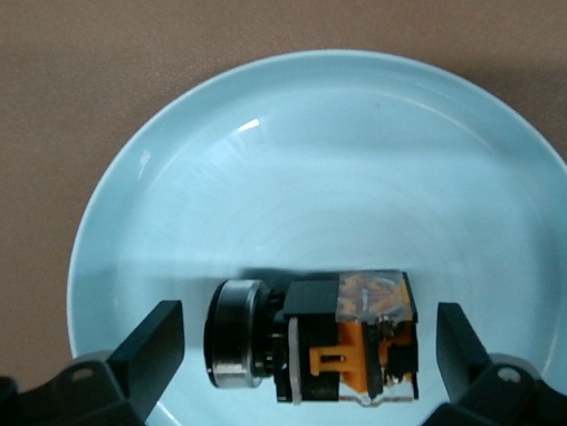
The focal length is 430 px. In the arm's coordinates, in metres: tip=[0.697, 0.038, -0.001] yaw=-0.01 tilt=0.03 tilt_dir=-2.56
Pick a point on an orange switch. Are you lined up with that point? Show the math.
Orange switch: pixel (332, 350)
Going straight down, the gripper lands at: (310, 326)
Gap right in the picture ≈ 0.010 m
Gap up in the picture ≈ 0.010 m, ignoring height (the point only appears below the landing spot because of the viewpoint)
Picture right, in the arm's axes = (cos(yaw), sin(yaw)) = (cos(-0.01), sin(-0.01)) = (1.000, -0.010)
Picture up, in the arm's axes = (-sin(yaw), cos(yaw)) = (0.010, 1.000)
Move = gap right × picture right + gap up × picture up = 0.010 × (1.000, -0.010) + 0.010 × (0.010, 1.000) = (0.010, 0.010) m
Goal = tip + move = (0.697, 0.038) + (0.010, 0.010) = (0.707, 0.048) m
Length of the move = √(0.010² + 0.010²) = 0.014 m
Lined up (within 0.02 m)? 0.014 < 0.02, so yes
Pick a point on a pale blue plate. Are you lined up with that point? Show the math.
Pale blue plate: pixel (345, 113)
Going straight down, the gripper lands at: (310, 326)
Gap right in the picture ≈ 0.015 m
Gap up in the picture ≈ 0.079 m
Picture right, in the arm's axes = (cos(yaw), sin(yaw)) = (cos(-0.01), sin(-0.01)) = (1.000, -0.010)
Picture up, in the arm's axes = (-sin(yaw), cos(yaw)) = (0.010, 1.000)
Move = gap right × picture right + gap up × picture up = 0.015 × (1.000, -0.010) + 0.079 × (0.010, 1.000) = (0.016, 0.079) m
Goal = tip + move = (0.697, 0.038) + (0.016, 0.079) = (0.713, 0.117) m
Length of the move = √(0.016² + 0.079²) = 0.081 m
Lined up (within 0.02 m)? 0.081 ≥ 0.02, so no
